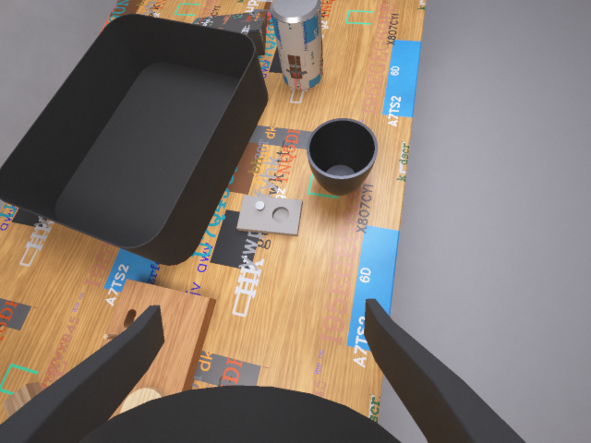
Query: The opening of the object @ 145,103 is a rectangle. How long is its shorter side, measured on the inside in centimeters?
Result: 24.8 centimeters
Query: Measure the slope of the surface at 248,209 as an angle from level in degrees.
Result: 0°
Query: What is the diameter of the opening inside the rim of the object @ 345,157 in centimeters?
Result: 7.6 centimeters
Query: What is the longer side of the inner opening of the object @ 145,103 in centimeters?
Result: 32.5 centimeters
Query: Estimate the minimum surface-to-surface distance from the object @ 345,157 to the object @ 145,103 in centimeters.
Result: 11.2 centimeters
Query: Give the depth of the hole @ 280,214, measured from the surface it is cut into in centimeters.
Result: 0.8 centimeters
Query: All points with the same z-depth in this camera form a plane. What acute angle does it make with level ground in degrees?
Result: 21°
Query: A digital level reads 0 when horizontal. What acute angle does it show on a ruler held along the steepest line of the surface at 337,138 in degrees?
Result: 81°
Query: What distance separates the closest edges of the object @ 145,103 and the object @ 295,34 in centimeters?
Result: 3.3 centimeters
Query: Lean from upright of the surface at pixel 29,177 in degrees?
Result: 0°
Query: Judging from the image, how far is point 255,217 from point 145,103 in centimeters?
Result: 29.8 centimeters
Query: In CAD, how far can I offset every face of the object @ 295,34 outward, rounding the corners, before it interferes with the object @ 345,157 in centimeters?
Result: 12.7 centimeters
